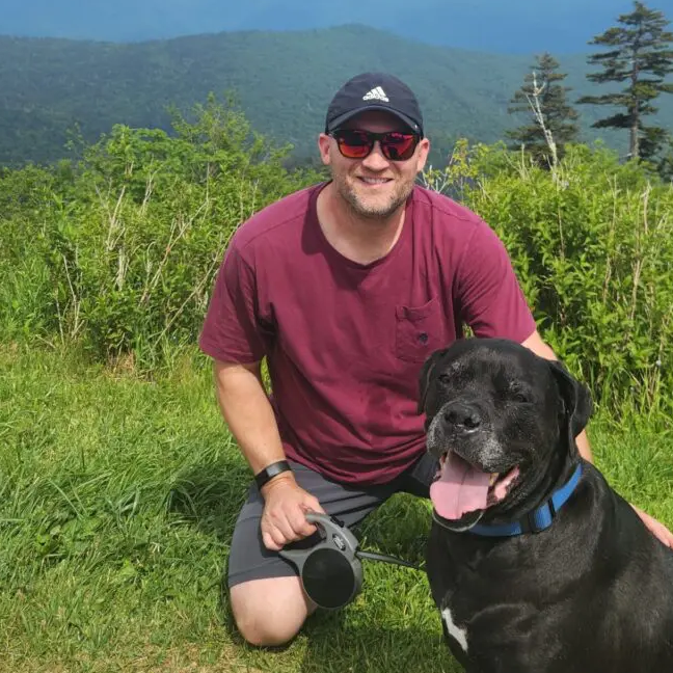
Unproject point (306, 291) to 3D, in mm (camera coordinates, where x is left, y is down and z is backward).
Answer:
(105, -165, -3122)

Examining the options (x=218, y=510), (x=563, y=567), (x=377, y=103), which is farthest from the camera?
(x=218, y=510)

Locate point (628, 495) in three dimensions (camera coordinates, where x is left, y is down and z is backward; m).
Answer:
(-1.39, 0.76, -3.97)

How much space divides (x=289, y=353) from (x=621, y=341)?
7.78ft

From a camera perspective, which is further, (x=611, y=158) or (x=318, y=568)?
(x=611, y=158)

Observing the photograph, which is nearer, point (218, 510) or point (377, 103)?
point (377, 103)

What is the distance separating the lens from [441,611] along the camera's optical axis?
7.57 feet

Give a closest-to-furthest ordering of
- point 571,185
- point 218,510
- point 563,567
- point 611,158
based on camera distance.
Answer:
point 563,567 < point 218,510 < point 571,185 < point 611,158

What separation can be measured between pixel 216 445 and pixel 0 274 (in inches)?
129

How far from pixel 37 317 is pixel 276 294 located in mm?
3296

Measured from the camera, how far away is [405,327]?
310 cm

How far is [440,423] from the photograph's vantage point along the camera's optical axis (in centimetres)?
208

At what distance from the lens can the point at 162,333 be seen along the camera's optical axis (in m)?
5.59

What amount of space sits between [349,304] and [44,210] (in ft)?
19.9

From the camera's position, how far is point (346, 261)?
308 centimetres

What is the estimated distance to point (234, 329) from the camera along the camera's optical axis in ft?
10.7

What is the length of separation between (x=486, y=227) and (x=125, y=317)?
302 cm

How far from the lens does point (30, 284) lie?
6.16 meters

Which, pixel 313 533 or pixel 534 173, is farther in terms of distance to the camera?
pixel 534 173

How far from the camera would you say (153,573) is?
11.4 feet

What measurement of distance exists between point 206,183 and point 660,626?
6.27 meters

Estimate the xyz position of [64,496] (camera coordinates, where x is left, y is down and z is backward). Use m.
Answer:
(1.14, 0.68, -3.70)

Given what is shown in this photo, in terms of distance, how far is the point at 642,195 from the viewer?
5.17 meters
